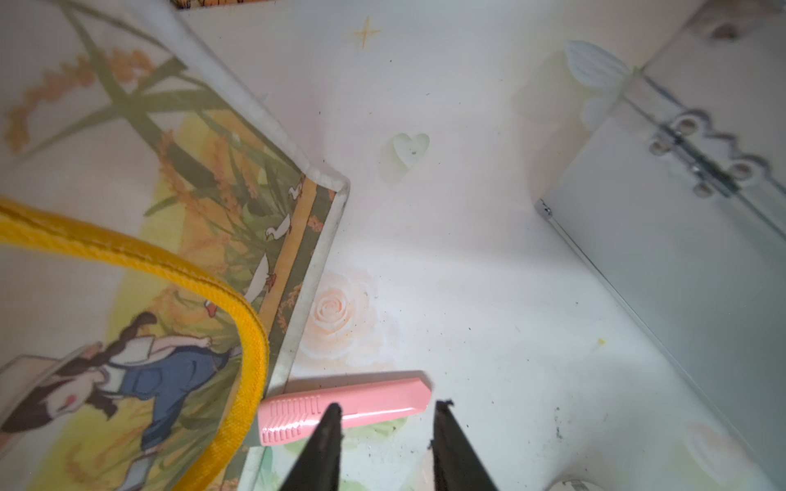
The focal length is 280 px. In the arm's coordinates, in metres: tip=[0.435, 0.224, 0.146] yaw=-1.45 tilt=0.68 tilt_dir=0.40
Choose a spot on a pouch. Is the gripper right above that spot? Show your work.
Pouch: at (170, 255)
Spot straight below the gripper: (423, 355)
Offset right in the image ≈ -0.104 m
Offset up in the image ≈ 0.056 m
Image right, in the arm's axes = (cos(yaw), sin(yaw)) = (cos(-1.45), sin(-1.45)) = (0.121, -0.993)
Image up, in the arm's axes = (-sin(yaw), cos(yaw)) = (0.993, 0.121)
Move = offset right × image right + offset up × image up = -0.104 × (0.121, -0.993) + 0.056 × (0.993, 0.121) = (0.043, 0.110) m
Goal = tip + move = (0.435, 0.224) + (0.043, 0.110) = (0.478, 0.334) m
Distance to move = √(0.043² + 0.110²) = 0.118 m
Lined up (within 0.02 m)? 0.118 ≥ 0.02, so no
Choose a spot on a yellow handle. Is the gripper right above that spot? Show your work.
Yellow handle: at (238, 322)
Spot straight below the gripper: (423, 355)
Offset right in the image ≈ -0.098 m
Offset up in the image ≈ 0.026 m
Image right, in the arm's axes = (cos(yaw), sin(yaw)) = (cos(-1.45), sin(-1.45)) = (0.121, -0.993)
Image up, in the arm's axes = (-sin(yaw), cos(yaw)) = (0.993, 0.121)
Move = offset right × image right + offset up × image up = -0.098 × (0.121, -0.993) + 0.026 × (0.993, 0.121) = (0.014, 0.100) m
Goal = tip + move = (0.435, 0.224) + (0.014, 0.100) = (0.449, 0.324) m
Distance to move = √(0.014² + 0.100²) = 0.101 m
Lined up (within 0.02 m)? 0.101 ≥ 0.02, so no
